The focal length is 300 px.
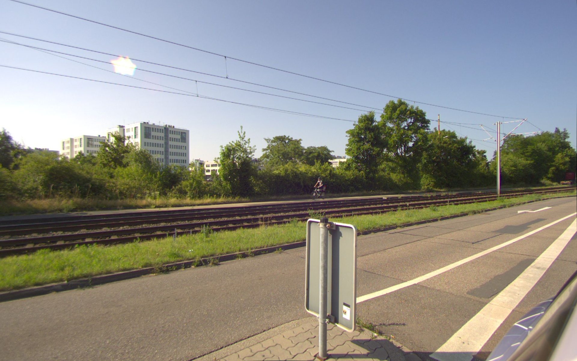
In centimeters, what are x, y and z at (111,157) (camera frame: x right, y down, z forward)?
(-2039, -218, 3517)

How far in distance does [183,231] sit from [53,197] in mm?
12475

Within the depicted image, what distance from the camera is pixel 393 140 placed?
36699mm

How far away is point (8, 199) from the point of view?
671 inches

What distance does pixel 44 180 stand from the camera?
1770cm

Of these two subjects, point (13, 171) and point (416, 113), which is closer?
point (13, 171)

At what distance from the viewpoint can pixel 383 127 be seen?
40.1 meters

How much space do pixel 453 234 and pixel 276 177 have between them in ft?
63.3

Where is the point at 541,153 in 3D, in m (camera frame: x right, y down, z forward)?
(58.03, -5.18, 67.29)

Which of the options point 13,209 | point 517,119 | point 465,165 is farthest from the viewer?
point 465,165

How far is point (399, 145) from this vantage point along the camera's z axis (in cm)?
3919

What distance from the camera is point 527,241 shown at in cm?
741

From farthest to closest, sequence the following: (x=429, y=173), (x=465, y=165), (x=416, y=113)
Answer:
(x=465, y=165) > (x=429, y=173) > (x=416, y=113)

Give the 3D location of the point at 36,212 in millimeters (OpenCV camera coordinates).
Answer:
(-13519, 1881, 16258)

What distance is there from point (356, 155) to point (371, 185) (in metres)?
4.01

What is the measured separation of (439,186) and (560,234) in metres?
38.5

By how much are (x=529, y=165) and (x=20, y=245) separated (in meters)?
82.8

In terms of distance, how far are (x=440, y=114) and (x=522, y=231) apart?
140 ft

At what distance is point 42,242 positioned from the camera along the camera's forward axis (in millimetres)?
8544

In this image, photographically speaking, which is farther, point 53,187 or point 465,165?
point 465,165

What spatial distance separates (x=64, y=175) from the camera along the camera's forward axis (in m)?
18.6

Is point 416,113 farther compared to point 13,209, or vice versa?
point 416,113

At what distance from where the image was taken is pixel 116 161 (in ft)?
117
